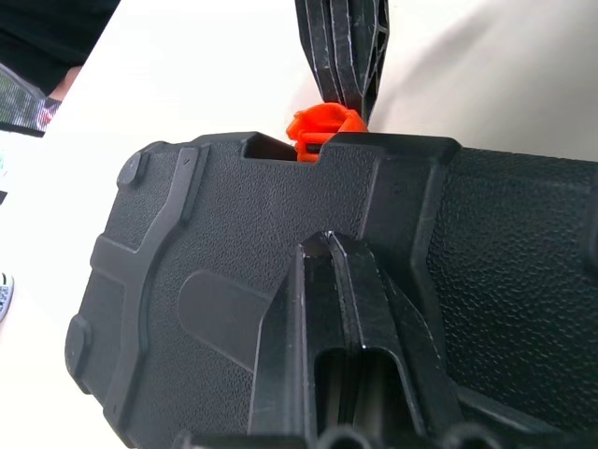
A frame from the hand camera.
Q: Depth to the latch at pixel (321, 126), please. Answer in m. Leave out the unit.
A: 0.131
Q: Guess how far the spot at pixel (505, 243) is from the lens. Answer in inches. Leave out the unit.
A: 3.3
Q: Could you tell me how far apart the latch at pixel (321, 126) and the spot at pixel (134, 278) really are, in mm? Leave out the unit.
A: 98
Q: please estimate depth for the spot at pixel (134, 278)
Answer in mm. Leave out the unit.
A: 153
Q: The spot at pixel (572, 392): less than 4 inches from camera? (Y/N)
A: Y
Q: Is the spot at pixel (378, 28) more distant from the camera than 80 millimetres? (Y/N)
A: Y
